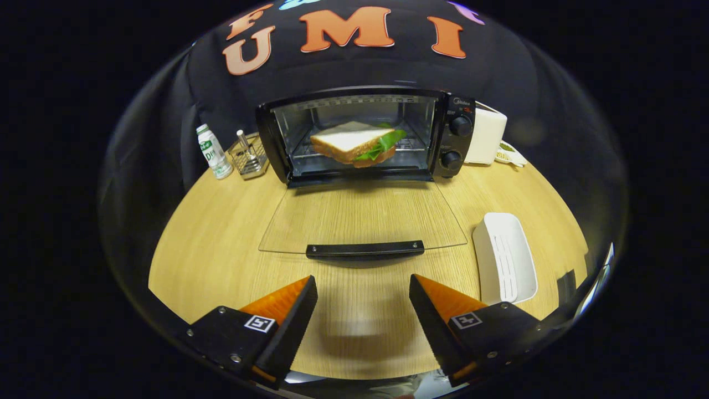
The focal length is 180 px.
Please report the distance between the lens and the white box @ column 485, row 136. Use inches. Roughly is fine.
The camera is separated from the white box @ column 485, row 136 by 12 in.
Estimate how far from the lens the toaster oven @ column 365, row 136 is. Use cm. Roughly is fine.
In camera coordinates, the toaster oven @ column 365, row 136 has a depth of 26 cm.
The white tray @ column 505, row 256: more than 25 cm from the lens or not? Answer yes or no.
no
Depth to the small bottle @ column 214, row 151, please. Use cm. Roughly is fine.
The estimated depth of the small bottle @ column 214, row 151 from the camera is 33 cm.
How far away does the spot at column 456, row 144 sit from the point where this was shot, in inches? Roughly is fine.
The z-distance from the camera to the spot at column 456, row 144 is 10 in.
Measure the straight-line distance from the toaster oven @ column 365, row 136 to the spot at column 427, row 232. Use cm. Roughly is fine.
The distance separating the toaster oven @ column 365, row 136 and the spot at column 427, row 232 is roughly 19 cm.
